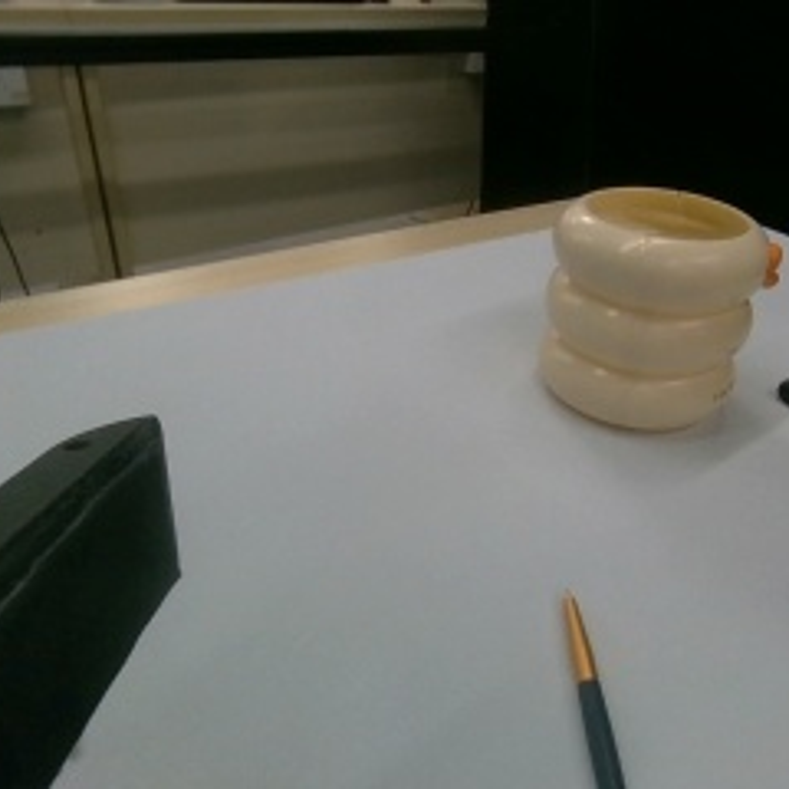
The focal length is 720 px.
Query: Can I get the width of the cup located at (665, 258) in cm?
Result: 9.8
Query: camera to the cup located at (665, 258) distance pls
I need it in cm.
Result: 30.9
